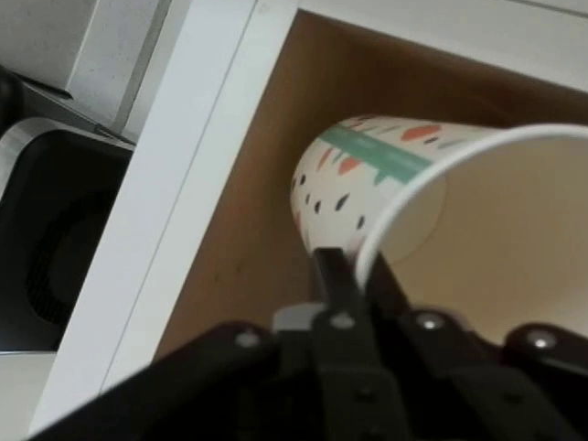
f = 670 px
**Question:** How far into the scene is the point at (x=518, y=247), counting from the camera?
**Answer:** ~23.2 centimetres

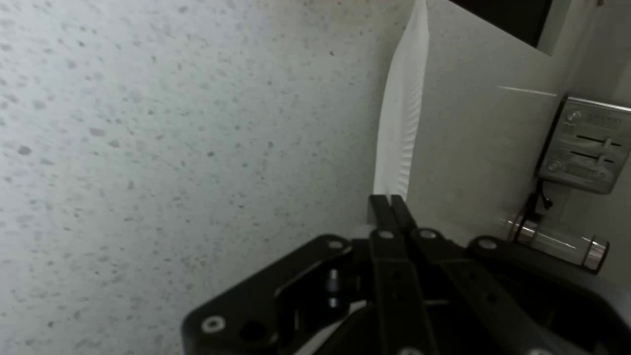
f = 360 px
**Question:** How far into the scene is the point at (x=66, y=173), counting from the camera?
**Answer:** ~13.0 centimetres

